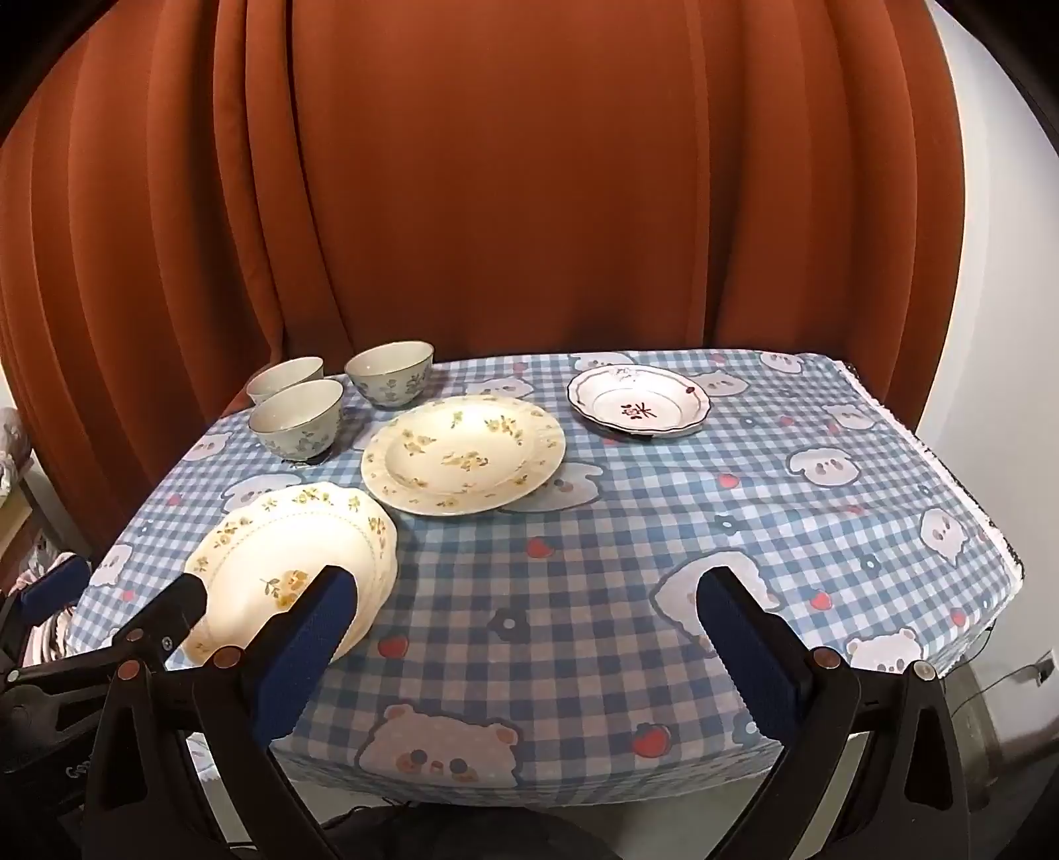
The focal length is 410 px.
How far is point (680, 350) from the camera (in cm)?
66.4
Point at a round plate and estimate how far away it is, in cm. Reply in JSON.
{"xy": [476, 452], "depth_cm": 44.1}
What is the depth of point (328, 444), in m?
0.436
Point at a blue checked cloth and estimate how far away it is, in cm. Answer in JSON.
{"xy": [538, 658], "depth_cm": 25.2}
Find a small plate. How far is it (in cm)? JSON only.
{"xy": [634, 398], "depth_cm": 52.5}
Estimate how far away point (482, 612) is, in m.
0.285
